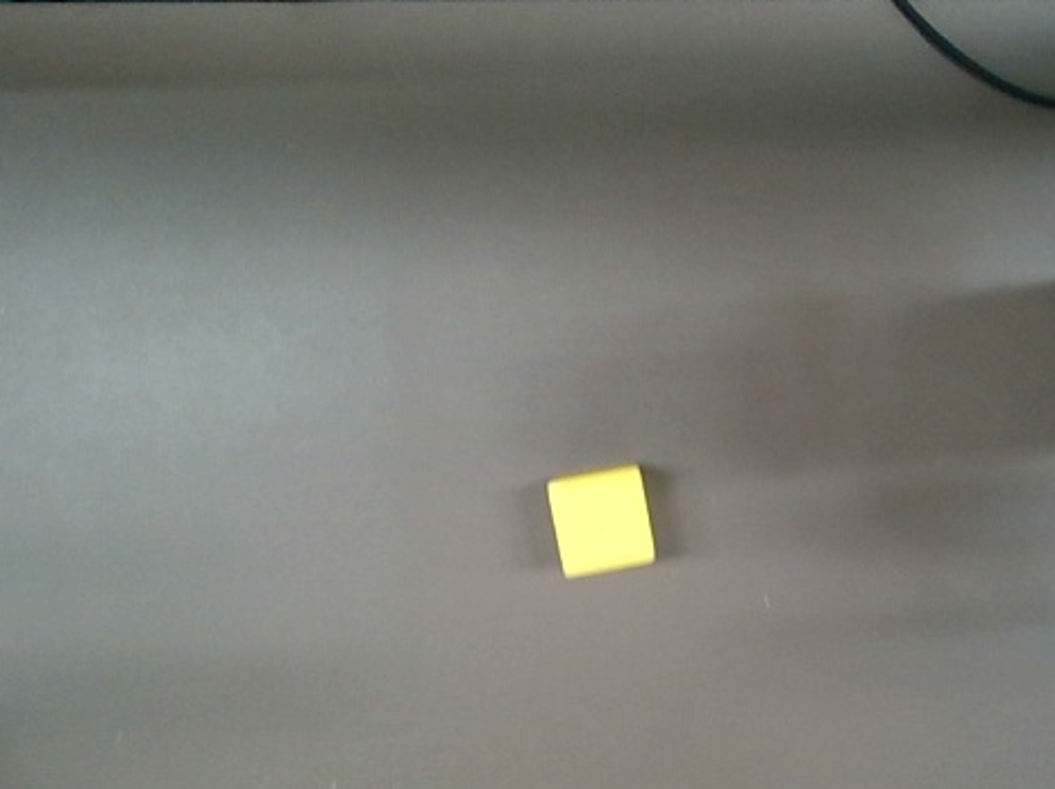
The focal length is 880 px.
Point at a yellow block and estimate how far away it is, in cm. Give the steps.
Position in the image: (602, 522)
Edge pixels: (593, 473), (611, 571)
Size in the image = √((611 − 593)² + (571 − 473)²) = 100 px
Physical size ≈ 5.3 cm
Depth = focal length × physical size / size in the image = 880 × 5.3 / 100 = 46.6 cm
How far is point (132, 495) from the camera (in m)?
0.51
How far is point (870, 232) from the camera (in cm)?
49.7
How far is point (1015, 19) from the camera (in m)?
0.48
